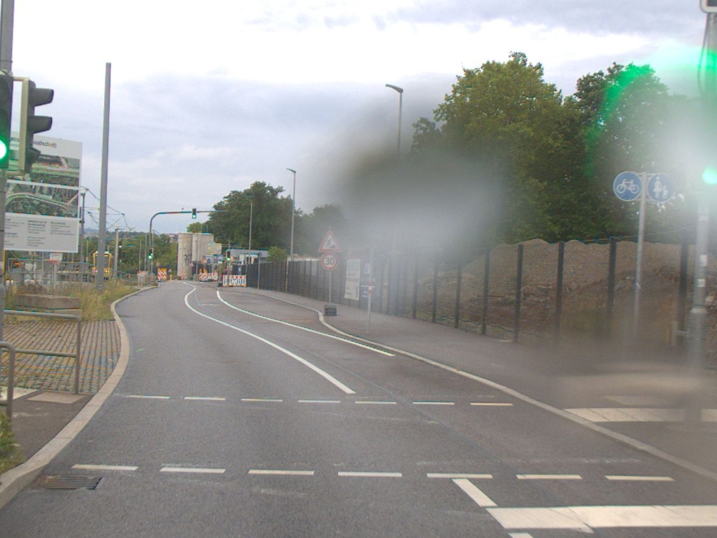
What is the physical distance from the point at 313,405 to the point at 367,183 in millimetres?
12905

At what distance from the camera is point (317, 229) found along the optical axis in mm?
33064

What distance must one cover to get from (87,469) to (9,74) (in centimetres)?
392

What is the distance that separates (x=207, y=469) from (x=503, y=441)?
2918mm

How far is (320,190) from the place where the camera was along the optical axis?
32850 millimetres

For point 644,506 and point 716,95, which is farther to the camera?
point 716,95

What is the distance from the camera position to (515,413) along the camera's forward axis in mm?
10436

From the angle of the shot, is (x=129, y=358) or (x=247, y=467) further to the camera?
(x=129, y=358)

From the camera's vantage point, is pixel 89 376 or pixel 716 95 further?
pixel 89 376

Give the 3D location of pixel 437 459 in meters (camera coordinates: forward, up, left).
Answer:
(7.78, -1.50, -0.65)

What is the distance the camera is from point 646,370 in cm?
1474

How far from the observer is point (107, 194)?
4137 cm

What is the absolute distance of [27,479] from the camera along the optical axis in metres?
6.58

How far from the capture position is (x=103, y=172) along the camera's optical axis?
135 ft

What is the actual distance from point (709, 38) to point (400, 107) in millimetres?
26016

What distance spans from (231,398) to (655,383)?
588 cm

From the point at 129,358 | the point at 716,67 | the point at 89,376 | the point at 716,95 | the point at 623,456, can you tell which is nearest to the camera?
the point at 623,456

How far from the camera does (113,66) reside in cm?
4140

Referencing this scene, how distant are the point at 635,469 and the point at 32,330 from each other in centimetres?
1597

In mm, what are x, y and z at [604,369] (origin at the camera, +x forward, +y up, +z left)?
(14935, -1507, -3864)

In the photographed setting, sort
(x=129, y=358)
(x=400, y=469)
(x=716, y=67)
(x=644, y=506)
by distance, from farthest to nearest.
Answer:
1. (x=129, y=358)
2. (x=716, y=67)
3. (x=400, y=469)
4. (x=644, y=506)

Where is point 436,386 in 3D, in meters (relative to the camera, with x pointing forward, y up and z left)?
(12.65, -1.49, -1.05)

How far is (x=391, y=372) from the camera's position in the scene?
14.3 meters
